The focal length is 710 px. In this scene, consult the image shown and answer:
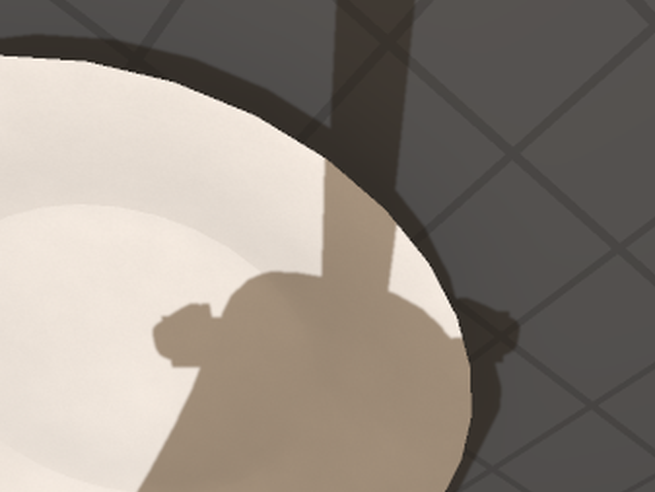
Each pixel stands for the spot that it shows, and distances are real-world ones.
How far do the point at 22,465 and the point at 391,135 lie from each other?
0.543ft

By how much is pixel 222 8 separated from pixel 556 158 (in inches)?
3.29

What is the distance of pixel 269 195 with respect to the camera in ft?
0.528

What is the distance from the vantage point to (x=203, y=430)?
0.722ft

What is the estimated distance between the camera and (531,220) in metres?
0.177

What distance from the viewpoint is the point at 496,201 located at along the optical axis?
0.572 ft

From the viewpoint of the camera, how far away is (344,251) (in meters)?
0.167

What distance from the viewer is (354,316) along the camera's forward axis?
183mm

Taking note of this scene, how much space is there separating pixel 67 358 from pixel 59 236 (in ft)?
0.141

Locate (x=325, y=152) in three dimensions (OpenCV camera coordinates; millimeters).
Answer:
(0, -22, 170)

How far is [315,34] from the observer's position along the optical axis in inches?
6.08

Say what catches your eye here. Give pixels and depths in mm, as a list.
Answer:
- plate (129, 335): 200 mm

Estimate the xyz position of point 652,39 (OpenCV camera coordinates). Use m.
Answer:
(0.069, -0.044, 0.151)

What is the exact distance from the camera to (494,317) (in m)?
0.194
